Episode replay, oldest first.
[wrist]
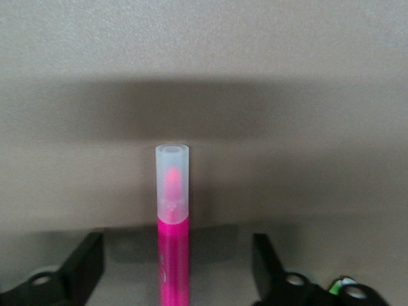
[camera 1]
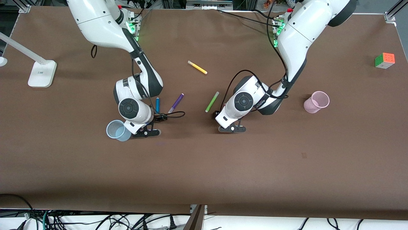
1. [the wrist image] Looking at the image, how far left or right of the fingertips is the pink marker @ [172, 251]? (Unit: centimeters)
0.2 to the left
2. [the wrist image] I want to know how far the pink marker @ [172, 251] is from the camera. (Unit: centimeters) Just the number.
14.8
